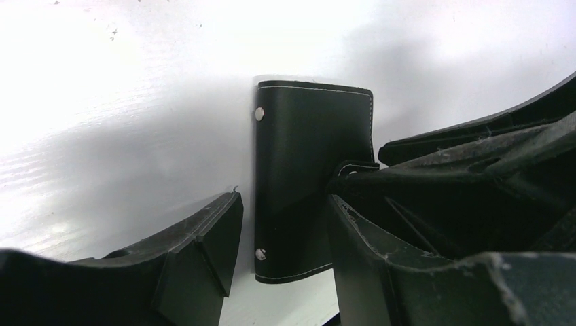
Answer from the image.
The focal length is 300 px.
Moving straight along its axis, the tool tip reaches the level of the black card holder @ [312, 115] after 3.7 centimeters.
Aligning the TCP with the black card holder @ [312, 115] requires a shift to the right.
